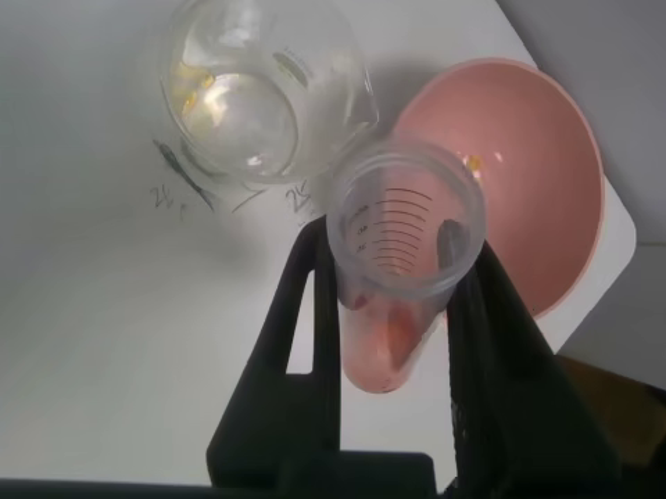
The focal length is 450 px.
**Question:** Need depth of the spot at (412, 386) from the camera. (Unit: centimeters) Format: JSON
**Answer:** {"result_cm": 31.9}

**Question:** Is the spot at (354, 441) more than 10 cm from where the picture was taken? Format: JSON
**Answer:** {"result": true}

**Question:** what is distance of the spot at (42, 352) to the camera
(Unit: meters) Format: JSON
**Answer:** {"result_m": 0.248}

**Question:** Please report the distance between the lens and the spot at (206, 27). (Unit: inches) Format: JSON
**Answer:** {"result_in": 10.4}

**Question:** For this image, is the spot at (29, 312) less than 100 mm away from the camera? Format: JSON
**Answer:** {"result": false}

